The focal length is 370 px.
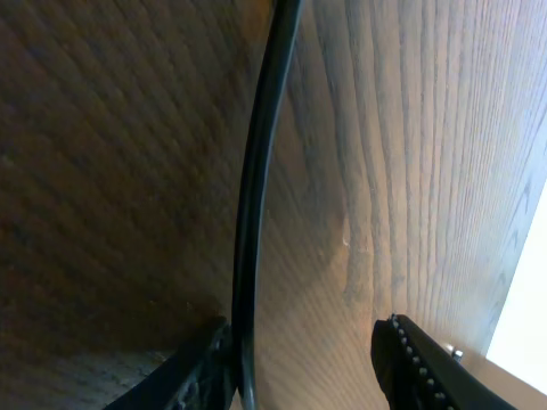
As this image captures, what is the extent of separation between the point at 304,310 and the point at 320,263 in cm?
1.8

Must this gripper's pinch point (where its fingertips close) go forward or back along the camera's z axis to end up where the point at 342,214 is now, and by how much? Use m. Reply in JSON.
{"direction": "forward", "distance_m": 0.024}

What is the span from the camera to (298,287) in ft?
0.389

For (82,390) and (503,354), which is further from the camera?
(503,354)

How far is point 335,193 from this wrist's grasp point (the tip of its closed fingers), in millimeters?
42

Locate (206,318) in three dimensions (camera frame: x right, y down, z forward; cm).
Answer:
(-1.6, 2.8, 9.4)

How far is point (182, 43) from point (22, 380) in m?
0.063

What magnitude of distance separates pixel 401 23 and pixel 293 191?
0.186 feet

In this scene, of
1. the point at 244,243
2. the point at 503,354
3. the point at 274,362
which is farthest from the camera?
the point at 503,354

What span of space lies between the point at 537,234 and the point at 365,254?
524 mm

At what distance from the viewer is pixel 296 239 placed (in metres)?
0.107

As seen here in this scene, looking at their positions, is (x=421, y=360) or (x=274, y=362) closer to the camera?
(x=421, y=360)

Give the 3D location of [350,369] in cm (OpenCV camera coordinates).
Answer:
(4.0, 8.5, 18.7)

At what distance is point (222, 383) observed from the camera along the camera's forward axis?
0.086 m

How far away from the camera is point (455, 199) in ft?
0.653

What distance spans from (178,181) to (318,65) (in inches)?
1.64

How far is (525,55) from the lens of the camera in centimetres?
18.8

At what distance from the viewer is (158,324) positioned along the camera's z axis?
0.274 feet

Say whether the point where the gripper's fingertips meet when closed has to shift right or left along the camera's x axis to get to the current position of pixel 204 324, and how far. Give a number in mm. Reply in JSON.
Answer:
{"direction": "left", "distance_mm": 24}

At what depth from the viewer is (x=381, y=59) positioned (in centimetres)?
10.1

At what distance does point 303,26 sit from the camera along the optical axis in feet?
0.254

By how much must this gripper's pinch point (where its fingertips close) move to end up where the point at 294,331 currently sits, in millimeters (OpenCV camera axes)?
(-1, 11, 34)

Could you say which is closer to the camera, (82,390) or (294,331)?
(82,390)

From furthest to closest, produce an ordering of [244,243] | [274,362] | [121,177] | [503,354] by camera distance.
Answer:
[503,354] → [274,362] → [244,243] → [121,177]

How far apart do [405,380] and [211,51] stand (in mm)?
72

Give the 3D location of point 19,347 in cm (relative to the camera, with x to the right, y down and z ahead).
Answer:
(-4.2, 2.4, 6.5)

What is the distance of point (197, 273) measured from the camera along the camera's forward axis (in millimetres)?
86
